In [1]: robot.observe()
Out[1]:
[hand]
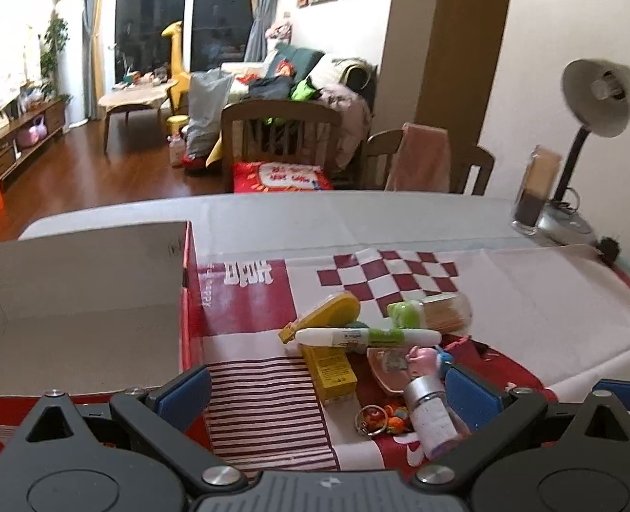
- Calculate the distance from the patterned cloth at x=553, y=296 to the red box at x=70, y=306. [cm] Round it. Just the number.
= 67
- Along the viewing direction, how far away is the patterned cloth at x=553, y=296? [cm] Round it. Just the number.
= 48
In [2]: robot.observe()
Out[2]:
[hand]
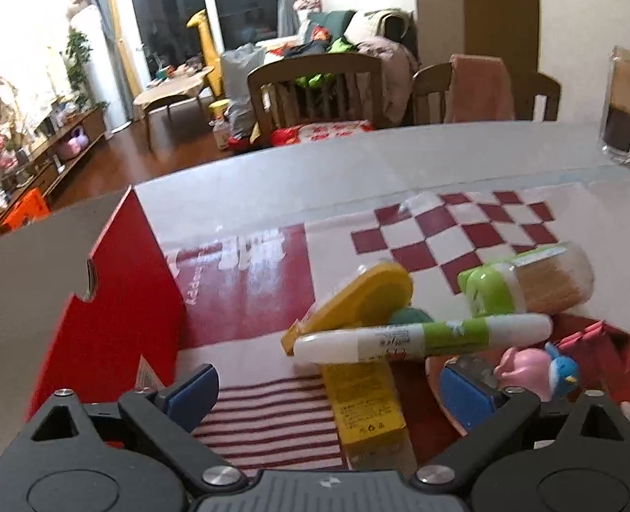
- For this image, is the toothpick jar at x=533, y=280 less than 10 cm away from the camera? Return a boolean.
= False
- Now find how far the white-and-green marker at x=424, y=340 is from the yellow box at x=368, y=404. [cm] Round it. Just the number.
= 4
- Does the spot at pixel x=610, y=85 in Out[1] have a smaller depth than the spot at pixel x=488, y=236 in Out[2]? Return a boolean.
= False
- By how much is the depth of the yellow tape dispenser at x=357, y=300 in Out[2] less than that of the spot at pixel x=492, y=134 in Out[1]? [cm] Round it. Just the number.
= 93
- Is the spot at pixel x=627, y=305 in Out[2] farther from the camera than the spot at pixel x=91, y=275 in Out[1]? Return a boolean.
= False
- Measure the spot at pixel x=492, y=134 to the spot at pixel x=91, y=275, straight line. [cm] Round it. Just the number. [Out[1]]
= 126
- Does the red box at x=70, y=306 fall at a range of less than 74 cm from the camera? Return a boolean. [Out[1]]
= True
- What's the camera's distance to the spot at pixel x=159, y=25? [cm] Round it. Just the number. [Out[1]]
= 363
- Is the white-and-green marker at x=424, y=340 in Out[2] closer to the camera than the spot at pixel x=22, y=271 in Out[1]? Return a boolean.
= True
